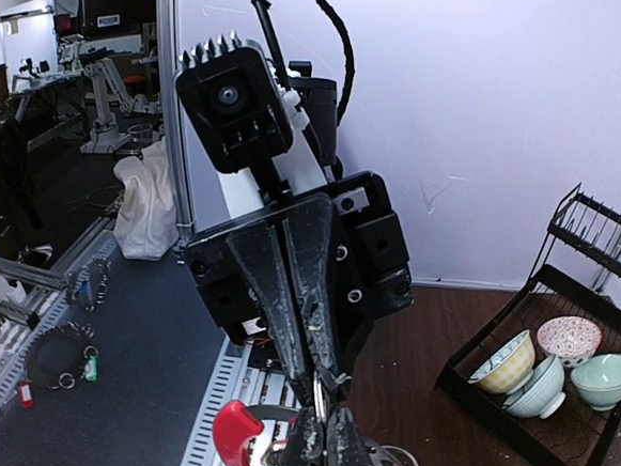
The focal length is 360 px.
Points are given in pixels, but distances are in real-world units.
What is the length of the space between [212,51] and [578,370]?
0.644 m

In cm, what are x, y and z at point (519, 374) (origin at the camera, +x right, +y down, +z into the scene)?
(29.0, 19.9, 42.1)

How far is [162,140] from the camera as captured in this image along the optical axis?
79.1cm

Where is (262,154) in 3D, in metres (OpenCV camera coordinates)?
(-0.019, -0.031, 0.140)

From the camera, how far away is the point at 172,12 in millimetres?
517

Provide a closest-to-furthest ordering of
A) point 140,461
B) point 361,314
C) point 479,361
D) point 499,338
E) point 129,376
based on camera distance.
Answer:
point 361,314
point 140,461
point 129,376
point 479,361
point 499,338

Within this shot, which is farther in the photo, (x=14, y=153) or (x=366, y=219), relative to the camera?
(x=14, y=153)

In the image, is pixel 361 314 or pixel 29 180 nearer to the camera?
pixel 361 314

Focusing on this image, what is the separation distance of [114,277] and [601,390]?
890 mm

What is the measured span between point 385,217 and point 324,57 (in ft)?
1.599

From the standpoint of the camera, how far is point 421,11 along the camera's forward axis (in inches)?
19.43

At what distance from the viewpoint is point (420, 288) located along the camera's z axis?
2.289 feet

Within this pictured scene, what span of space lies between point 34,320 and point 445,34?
2.920ft

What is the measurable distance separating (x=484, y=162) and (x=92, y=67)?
3.970 feet

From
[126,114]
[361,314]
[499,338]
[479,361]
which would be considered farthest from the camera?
[126,114]

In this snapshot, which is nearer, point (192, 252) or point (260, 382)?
point (192, 252)

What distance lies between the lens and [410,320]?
24.68 inches

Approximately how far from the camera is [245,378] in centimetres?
50.8

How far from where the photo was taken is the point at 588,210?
591 mm

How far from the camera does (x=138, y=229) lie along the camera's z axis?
26.31 inches

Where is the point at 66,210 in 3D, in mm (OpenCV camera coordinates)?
(-1786, -161, 2249)

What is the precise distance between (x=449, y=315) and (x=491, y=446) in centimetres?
26.9

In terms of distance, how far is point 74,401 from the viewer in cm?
43.4
